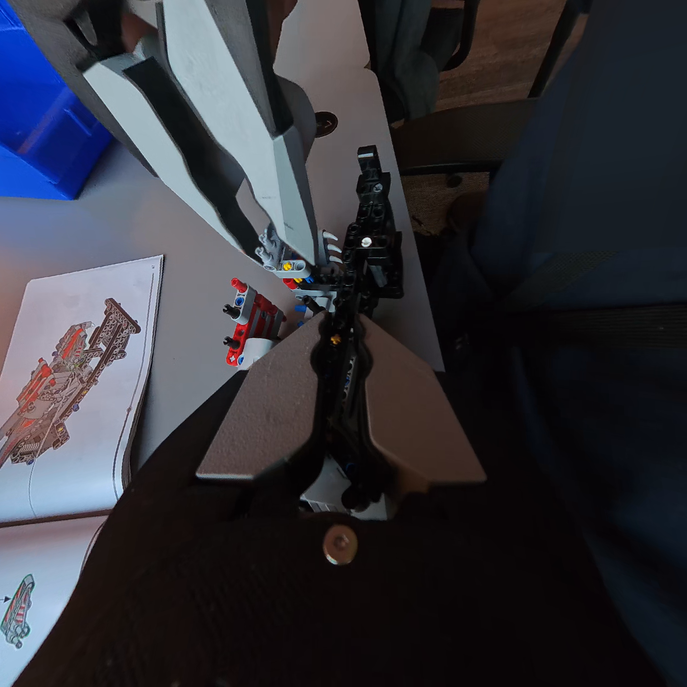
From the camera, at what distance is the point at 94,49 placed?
10.4 cm

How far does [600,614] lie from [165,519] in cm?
7.7

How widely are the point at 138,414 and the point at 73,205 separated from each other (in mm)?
238

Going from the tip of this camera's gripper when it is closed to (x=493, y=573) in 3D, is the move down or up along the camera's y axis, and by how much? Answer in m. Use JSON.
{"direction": "down", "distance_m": 0.052}

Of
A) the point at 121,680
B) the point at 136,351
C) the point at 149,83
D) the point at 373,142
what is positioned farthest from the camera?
the point at 373,142

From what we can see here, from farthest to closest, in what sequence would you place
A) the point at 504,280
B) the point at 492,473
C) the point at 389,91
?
the point at 389,91
the point at 504,280
the point at 492,473

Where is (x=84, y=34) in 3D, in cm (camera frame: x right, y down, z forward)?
(-8.9, -10.6, 9.9)

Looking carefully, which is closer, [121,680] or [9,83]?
[121,680]

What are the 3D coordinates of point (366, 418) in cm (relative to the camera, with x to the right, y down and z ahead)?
(0.6, 2.1, 7.9)

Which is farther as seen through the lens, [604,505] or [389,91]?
[389,91]

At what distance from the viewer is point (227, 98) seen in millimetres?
98

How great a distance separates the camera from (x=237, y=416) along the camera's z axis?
3.11 inches

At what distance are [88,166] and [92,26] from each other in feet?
0.873

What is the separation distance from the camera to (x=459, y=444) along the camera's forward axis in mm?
71

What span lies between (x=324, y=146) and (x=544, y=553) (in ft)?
1.028

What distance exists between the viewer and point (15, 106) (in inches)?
14.00

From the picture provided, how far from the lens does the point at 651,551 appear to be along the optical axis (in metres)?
0.107

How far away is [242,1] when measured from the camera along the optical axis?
78mm

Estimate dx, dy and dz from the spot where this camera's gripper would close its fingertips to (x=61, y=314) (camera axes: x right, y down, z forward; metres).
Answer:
(-0.233, -0.009, 0.086)

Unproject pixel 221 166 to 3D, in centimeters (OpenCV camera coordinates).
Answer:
(-6.2, -8.9, 14.5)

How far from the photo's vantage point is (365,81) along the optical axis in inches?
11.48

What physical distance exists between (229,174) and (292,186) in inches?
2.12

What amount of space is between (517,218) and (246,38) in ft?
0.513

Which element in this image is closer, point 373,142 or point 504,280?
point 504,280

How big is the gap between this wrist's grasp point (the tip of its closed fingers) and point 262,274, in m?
0.106

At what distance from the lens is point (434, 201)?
1.158 metres

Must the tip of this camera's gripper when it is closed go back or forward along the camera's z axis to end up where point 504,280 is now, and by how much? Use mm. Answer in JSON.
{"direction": "forward", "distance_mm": 25}
